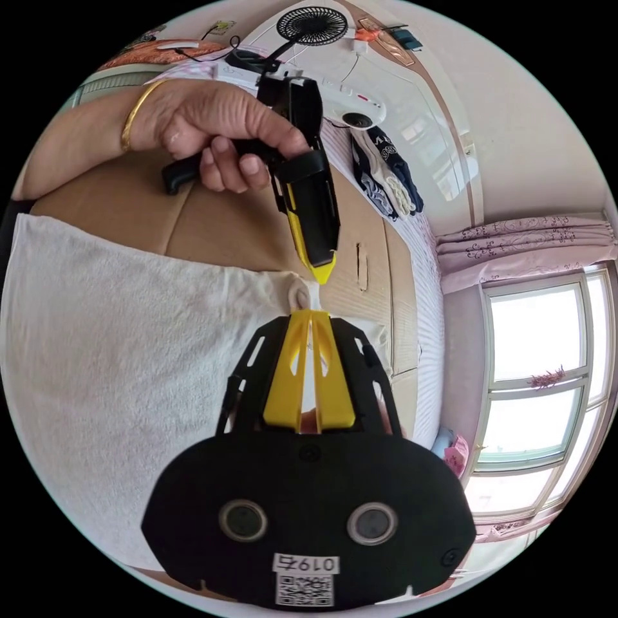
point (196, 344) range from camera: 183 mm.
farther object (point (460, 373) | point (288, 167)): Point (460, 373).
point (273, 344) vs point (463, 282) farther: Point (463, 282).
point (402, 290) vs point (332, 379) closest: Point (332, 379).
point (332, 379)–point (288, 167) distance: 185 mm.
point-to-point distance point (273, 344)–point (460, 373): 2531 mm.
